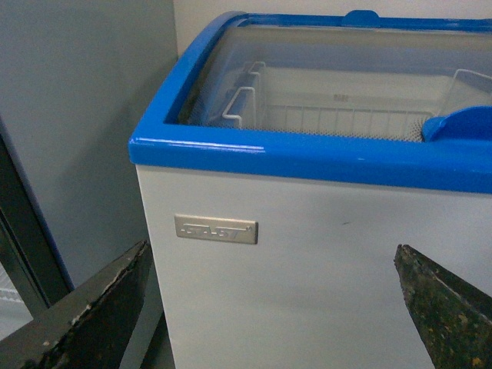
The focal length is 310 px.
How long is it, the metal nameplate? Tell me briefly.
Estimated 7.4 centimeters.

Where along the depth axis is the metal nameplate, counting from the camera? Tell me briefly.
Somewhere near 26.9 centimeters.

